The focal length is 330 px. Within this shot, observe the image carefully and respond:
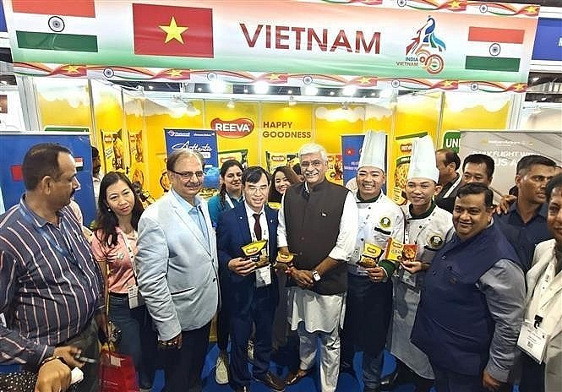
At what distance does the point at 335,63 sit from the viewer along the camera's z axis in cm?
235

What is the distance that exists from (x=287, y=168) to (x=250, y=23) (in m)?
1.52

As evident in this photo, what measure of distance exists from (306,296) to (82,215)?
6.19 feet

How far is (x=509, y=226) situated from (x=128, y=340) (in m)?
2.61

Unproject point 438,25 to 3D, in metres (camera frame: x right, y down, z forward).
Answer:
(1.11, -1.20, 2.36)

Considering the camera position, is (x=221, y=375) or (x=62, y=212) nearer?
(x=62, y=212)

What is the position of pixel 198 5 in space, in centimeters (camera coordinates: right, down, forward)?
(-53, -123, 215)

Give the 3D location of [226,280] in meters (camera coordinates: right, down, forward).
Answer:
(-0.39, 0.60, 2.39)

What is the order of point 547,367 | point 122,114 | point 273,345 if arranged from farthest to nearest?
point 122,114, point 273,345, point 547,367

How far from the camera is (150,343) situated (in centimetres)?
224

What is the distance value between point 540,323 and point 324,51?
1982mm

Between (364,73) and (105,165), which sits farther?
(105,165)

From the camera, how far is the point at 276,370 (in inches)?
112

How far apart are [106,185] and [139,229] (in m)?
0.44

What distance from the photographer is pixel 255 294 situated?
2400 mm

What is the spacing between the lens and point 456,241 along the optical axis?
1.84m

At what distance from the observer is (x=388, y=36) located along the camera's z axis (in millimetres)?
2344

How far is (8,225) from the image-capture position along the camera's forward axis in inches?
56.5

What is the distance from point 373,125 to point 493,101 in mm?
4267

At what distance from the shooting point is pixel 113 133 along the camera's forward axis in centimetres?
489

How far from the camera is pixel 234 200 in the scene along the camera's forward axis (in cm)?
306

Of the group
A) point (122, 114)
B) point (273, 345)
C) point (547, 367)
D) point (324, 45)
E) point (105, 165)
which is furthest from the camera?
point (122, 114)

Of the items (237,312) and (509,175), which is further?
(509,175)
